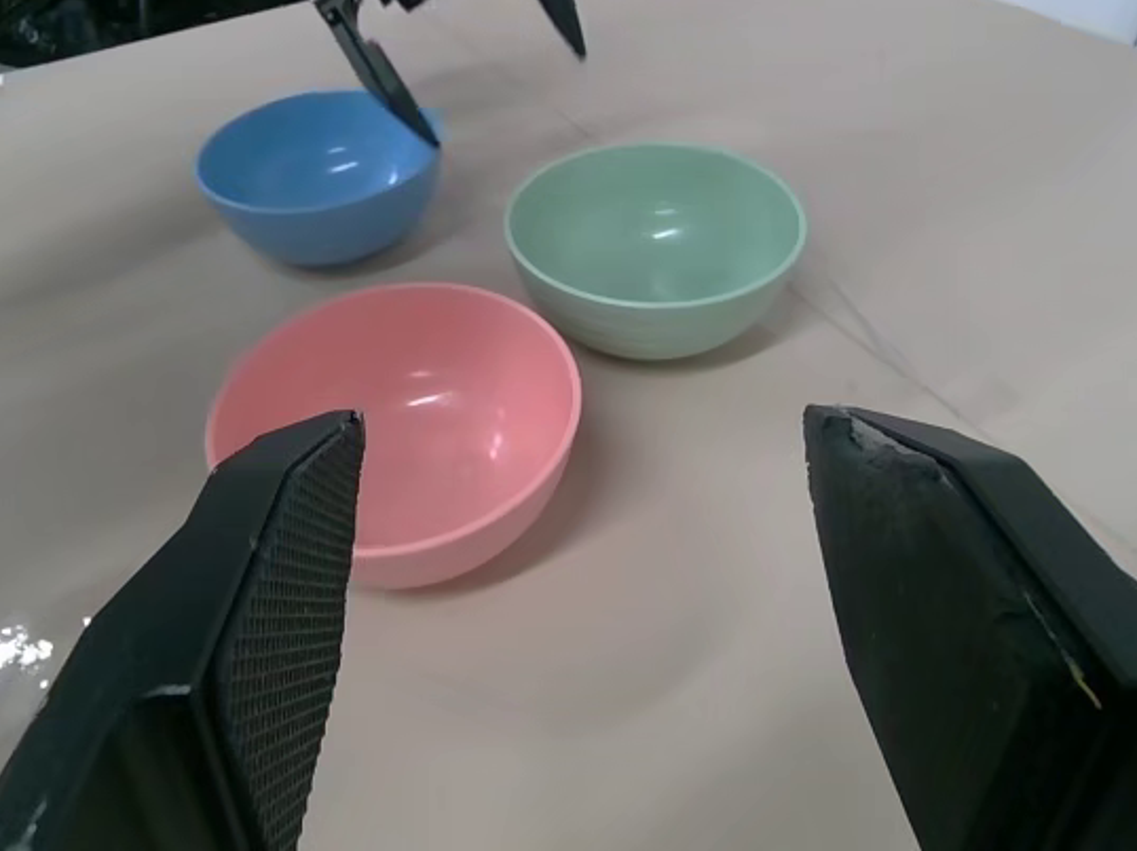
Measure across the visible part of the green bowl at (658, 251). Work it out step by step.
True span ≈ 12.7 cm
Edge pixels: (512, 251), (799, 251)
Span in the image = 799 − 512 = 287 px
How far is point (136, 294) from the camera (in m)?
0.44
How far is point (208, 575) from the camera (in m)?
0.07
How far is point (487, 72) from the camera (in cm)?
61.0
